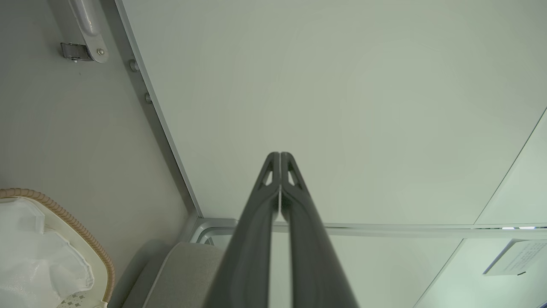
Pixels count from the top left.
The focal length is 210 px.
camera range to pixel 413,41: 18.2 inches
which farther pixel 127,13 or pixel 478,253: pixel 478,253
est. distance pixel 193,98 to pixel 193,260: 19.1 inches
